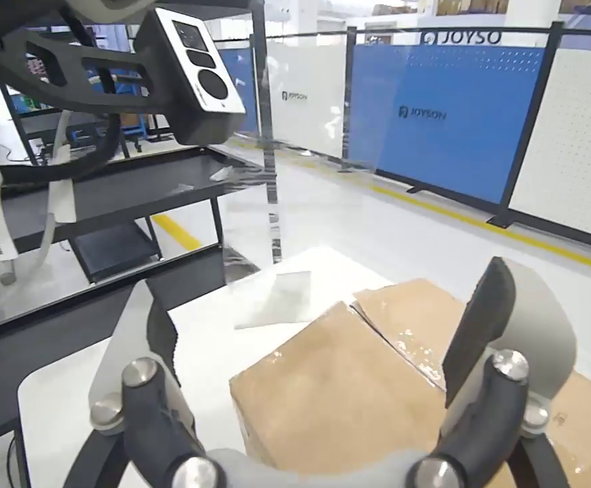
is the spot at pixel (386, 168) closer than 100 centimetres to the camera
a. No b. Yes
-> a.
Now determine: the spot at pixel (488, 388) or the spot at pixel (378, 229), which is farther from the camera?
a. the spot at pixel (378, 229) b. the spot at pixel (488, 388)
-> a.
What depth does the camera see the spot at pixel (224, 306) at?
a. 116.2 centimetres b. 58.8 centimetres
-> b.
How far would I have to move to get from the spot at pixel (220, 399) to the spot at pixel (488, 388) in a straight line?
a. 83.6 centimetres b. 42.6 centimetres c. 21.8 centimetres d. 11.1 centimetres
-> b.
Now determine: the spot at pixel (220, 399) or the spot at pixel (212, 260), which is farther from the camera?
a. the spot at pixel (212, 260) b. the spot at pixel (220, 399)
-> a.
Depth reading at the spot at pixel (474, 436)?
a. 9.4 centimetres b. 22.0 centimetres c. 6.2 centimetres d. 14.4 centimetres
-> c.
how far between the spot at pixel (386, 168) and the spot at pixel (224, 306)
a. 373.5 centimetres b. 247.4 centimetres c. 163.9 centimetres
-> b.
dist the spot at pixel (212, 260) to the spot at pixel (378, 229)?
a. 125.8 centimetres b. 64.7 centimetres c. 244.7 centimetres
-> a.
